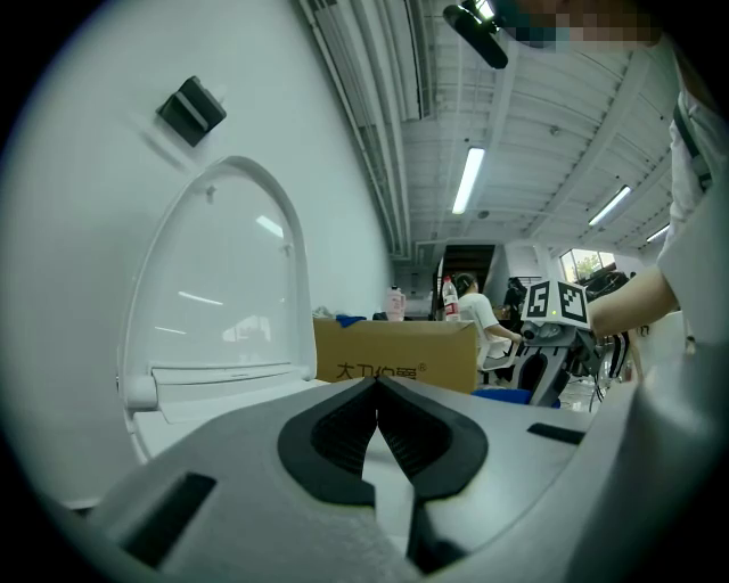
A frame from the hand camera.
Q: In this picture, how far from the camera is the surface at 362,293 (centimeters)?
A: 185.7
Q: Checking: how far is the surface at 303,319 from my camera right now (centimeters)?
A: 45.5
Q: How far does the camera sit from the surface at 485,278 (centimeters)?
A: 407.2
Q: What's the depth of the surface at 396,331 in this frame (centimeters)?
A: 68.4
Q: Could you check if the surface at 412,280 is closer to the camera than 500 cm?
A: yes
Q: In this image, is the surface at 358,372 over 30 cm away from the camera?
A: yes
